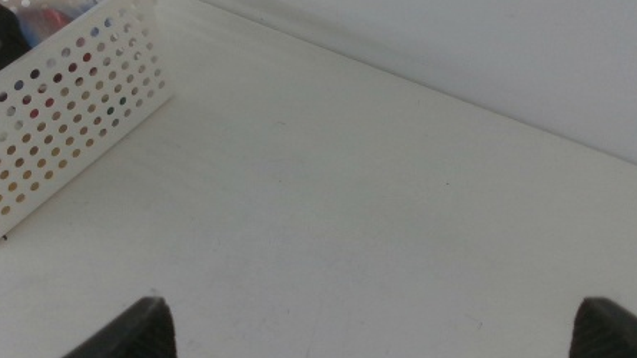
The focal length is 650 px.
**Question:** What's the as-the-crow-flies distance from the dustbin at (49,103) to the point at (281,324)?
(A) 0.132 meters
(B) 0.270 meters
**Answer:** B

**Question:** What's the as-the-crow-flies distance from the point at (248,70) to the point at (593,206)?
(A) 0.234 meters
(B) 0.377 meters
**Answer:** B

**Question:** What's the as-the-crow-flies distance from the point at (518,185) to the point at (534,23)?
(A) 0.145 meters
(B) 0.072 meters
**Answer:** A

**Question:** What's the as-the-crow-flies distance from the point at (225,241) to the point at (496,202)?
(A) 0.167 meters
(B) 0.245 meters
(C) 0.113 meters
**Answer:** B

**Question:** Give me the depth of the point at (248,70).
(A) 0.486 meters
(B) 1.030 meters
(C) 0.708 meters
**Answer:** C

